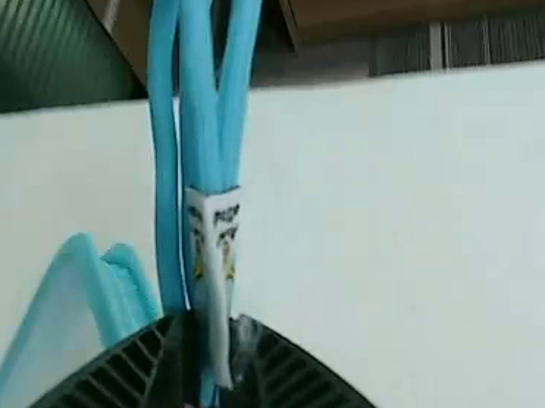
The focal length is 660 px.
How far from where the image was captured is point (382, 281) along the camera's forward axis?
370 millimetres

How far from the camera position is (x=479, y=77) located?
42.1 centimetres

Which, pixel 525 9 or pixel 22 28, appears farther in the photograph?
pixel 525 9

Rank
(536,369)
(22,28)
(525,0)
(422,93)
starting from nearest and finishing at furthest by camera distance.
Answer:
(536,369) < (422,93) < (22,28) < (525,0)

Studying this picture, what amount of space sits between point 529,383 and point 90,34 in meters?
1.209

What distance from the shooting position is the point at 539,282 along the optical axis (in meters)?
0.346

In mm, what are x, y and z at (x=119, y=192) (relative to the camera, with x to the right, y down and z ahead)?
(-106, -8, 457)

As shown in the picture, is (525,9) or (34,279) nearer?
(34,279)

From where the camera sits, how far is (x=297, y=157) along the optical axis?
0.431 m

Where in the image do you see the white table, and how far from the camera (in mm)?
(522, 173), 380 mm

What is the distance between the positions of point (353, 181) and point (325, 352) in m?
0.110

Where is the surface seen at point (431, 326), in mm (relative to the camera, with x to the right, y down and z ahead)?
(83, 64, 349)

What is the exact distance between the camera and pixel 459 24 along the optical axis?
4.892 feet

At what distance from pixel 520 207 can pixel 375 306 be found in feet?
0.316

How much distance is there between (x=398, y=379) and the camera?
1.111 ft

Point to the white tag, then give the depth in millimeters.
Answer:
(216, 239), 127 millimeters

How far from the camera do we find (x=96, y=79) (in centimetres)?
135.7

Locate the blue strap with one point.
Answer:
(177, 100)

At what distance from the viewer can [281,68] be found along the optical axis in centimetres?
158.5

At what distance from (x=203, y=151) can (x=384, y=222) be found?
0.911 ft
